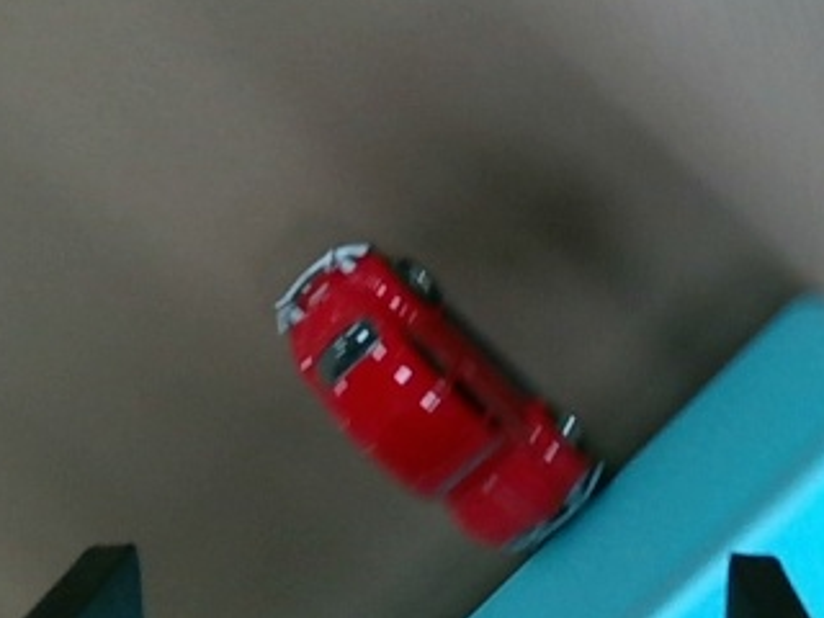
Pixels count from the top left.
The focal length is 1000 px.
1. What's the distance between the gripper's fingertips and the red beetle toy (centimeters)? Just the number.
13.1
